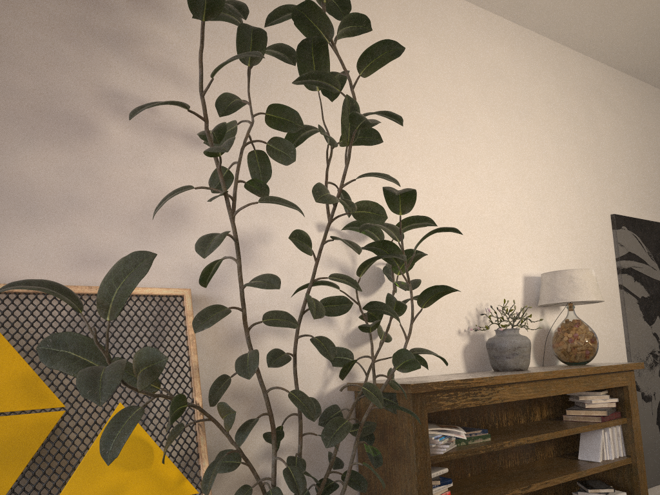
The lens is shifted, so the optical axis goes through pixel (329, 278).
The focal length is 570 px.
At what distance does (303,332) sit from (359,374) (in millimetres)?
383

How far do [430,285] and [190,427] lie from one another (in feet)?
5.23

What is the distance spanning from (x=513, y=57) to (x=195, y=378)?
3.14 metres

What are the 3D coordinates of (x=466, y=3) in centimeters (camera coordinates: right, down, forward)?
(89, -180, 372)

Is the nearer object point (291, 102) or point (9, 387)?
point (9, 387)

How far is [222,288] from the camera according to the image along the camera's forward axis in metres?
2.46

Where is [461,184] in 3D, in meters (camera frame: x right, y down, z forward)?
(0.79, -0.57, 3.45)

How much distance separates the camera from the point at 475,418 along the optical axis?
319 cm

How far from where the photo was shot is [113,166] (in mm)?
2266

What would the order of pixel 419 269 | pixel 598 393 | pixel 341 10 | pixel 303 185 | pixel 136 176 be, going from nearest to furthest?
pixel 136 176 → pixel 341 10 → pixel 303 185 → pixel 419 269 → pixel 598 393

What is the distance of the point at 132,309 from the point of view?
7.08 feet

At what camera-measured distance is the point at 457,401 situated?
102 inches

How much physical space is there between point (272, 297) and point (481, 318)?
1.41 meters

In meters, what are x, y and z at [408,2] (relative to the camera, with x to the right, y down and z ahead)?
(0.47, -1.64, 3.40)

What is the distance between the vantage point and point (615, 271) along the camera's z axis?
432 centimetres

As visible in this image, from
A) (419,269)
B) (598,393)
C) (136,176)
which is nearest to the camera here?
(136,176)

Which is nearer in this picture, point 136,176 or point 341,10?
point 136,176

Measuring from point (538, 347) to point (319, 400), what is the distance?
1710mm

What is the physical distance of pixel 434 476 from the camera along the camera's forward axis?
2639mm

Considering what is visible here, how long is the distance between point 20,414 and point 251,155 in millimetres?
1166

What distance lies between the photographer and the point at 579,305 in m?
3.99

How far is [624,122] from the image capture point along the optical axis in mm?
4713

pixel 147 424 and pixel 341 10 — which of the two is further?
pixel 341 10
